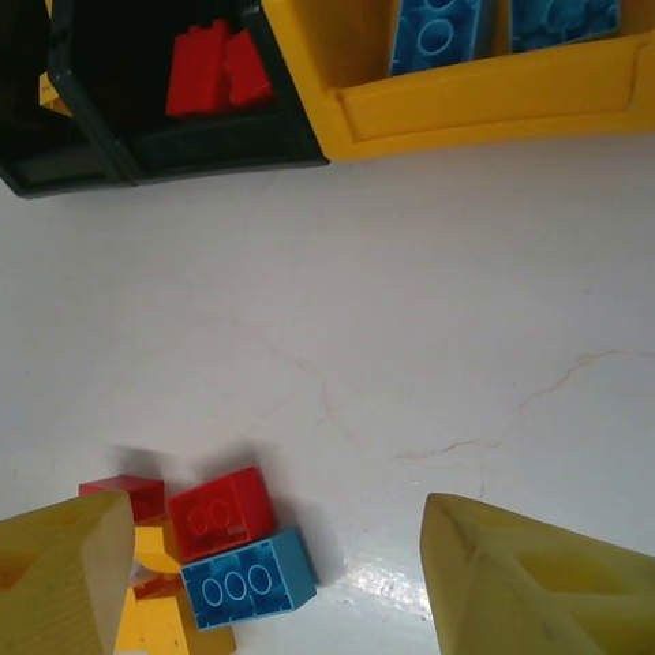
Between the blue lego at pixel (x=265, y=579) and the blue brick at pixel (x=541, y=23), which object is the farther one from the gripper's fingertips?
The blue brick.

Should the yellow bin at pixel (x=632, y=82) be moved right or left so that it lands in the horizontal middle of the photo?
Left.

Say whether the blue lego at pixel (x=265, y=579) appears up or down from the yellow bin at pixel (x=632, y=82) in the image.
Down.

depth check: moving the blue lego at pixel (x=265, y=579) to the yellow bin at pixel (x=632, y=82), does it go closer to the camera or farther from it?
Closer.

